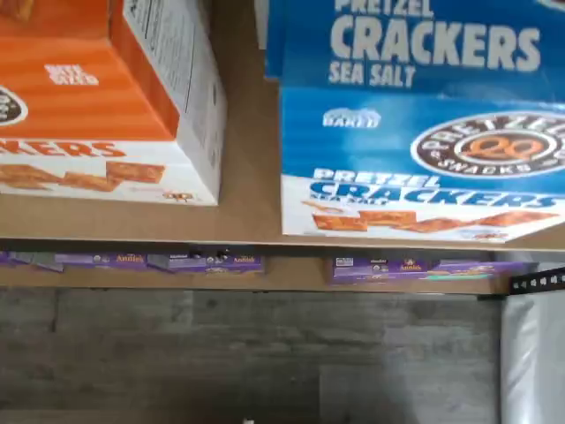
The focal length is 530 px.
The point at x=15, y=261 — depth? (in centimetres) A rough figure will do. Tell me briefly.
The distance between the lens and the point at x=15, y=261 is 84 centimeters.
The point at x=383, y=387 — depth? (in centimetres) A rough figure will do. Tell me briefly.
The distance between the lens and the point at x=383, y=387 is 102 centimeters.
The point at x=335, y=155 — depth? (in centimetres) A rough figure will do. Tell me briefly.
The distance between the lens and the point at x=335, y=155 is 18 centimeters.
